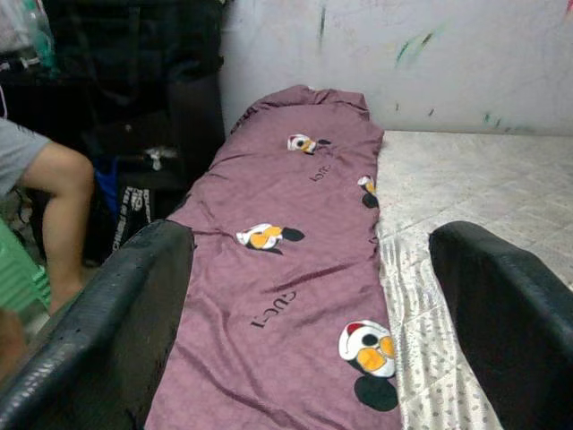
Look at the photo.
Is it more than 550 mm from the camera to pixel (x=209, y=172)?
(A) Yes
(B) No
(A)
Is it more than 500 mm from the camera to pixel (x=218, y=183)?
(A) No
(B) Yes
(B)
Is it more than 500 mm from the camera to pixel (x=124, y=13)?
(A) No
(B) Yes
(B)
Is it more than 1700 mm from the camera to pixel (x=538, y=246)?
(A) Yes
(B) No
(B)
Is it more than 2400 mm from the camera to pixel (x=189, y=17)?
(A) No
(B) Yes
(A)
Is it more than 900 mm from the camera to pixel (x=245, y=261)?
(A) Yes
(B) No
(B)
